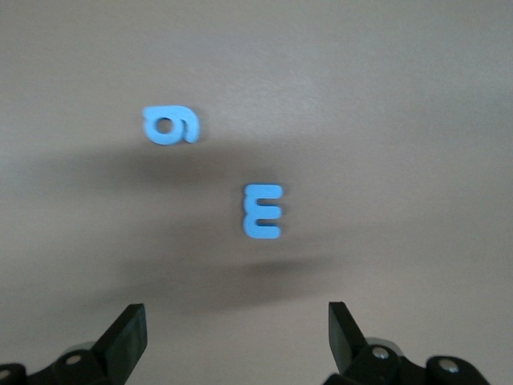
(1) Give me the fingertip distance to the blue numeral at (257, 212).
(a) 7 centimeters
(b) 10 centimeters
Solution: a
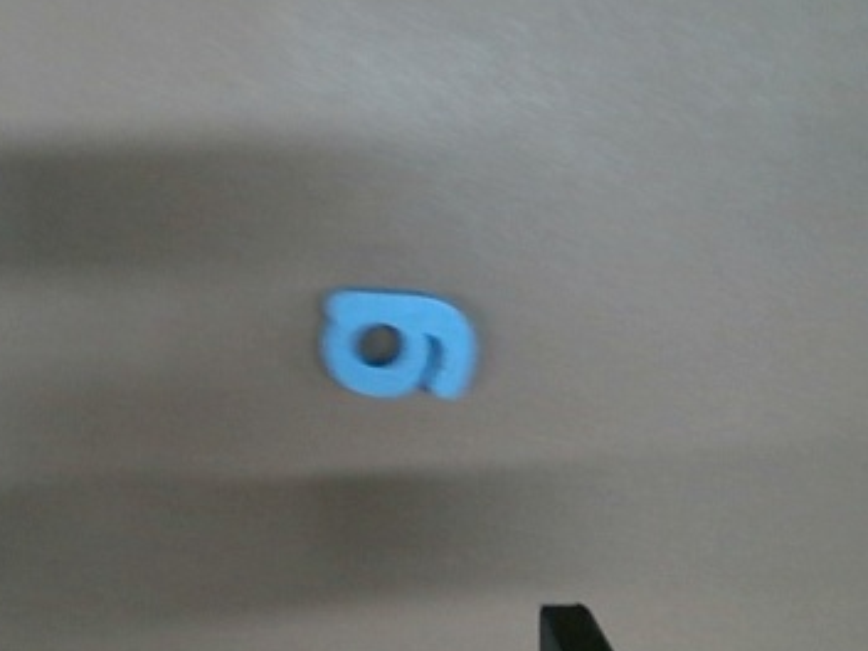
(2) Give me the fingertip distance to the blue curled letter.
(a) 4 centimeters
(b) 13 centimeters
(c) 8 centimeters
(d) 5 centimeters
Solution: c
